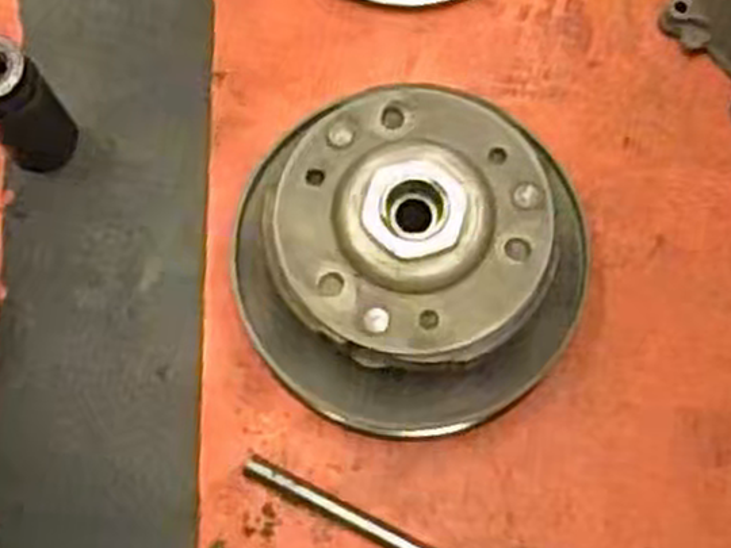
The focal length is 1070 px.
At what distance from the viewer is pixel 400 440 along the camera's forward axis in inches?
18.97

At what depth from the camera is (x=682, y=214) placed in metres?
0.511

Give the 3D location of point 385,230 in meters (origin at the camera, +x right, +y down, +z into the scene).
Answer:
(0.008, -0.017, 0.416)

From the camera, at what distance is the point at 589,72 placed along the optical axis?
1.743ft

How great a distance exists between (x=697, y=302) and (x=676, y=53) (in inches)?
5.06

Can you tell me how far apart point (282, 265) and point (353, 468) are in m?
0.110

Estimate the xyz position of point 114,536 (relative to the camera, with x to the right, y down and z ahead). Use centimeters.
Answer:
(-10.9, 11.4, 47.4)

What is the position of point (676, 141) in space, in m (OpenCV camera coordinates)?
(0.153, -0.065, 0.522)

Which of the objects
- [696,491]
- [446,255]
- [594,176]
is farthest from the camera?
[594,176]

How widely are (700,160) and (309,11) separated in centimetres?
20.7

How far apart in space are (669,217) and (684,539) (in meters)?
0.150

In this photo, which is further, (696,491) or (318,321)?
(696,491)

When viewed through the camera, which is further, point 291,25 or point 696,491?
point 291,25

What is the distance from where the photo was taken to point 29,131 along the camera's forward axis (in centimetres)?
50.8

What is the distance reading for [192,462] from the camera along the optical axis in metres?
0.484

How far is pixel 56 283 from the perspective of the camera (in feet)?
1.673

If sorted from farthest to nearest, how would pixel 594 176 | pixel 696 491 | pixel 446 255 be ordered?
1. pixel 594 176
2. pixel 696 491
3. pixel 446 255

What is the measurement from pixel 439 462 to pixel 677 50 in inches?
9.36

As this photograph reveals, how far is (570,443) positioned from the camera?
0.480 metres

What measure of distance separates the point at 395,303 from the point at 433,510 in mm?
110

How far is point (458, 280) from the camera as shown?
16.45 inches

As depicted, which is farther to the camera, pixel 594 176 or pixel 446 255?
pixel 594 176

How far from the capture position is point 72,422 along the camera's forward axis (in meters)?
0.491
